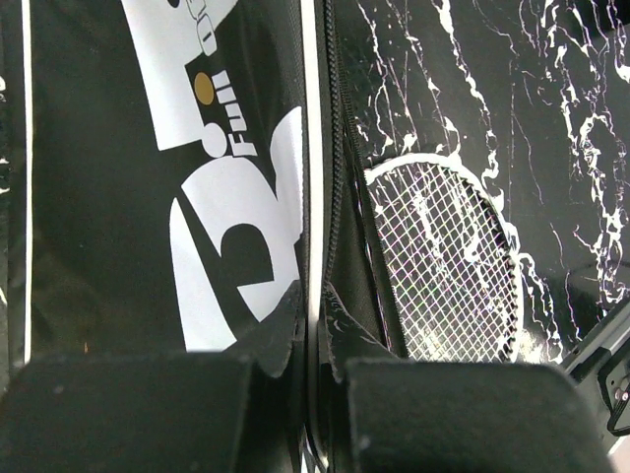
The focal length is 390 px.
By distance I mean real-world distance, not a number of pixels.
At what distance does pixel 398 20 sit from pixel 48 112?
22.7 centimetres

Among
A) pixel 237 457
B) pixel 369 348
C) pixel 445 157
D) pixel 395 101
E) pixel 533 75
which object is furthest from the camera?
pixel 533 75

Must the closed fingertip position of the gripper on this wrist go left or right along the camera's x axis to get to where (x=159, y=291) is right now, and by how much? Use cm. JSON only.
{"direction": "left", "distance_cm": 8.9}

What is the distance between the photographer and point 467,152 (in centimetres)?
31.0

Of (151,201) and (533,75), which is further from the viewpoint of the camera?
(533,75)

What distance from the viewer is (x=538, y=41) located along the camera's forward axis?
331 millimetres

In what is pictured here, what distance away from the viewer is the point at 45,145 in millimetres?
194

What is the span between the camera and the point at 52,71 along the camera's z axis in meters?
0.191

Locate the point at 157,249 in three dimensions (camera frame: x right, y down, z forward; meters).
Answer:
(-0.092, 0.006, 0.222)

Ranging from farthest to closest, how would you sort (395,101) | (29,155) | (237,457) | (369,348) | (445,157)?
(445,157) > (395,101) > (29,155) > (369,348) > (237,457)

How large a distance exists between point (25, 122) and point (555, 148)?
0.406 meters

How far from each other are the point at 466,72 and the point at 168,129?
9.02 inches

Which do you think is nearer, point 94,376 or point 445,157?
point 94,376

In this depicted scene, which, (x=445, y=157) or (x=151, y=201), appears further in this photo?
(x=445, y=157)

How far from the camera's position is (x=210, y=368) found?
33 mm

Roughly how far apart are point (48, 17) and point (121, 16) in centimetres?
3.3

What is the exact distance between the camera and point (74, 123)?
0.199m

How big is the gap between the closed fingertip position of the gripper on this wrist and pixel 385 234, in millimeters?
149

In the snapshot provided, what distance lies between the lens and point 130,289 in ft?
0.716

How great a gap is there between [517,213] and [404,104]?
15.4cm

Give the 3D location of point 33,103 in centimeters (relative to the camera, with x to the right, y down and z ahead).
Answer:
(-14.0, -6.8, 18.9)

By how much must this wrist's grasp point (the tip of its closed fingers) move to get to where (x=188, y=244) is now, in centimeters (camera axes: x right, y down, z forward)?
(-7.3, -1.6, 7.6)

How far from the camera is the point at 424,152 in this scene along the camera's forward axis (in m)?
0.292

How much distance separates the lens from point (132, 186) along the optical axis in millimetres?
215

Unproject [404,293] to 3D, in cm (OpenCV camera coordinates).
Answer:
(6.8, 4.1, 29.9)

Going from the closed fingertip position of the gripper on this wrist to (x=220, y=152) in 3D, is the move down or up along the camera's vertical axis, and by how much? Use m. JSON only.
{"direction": "up", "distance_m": 0.070}

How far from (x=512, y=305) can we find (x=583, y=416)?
14.41 inches
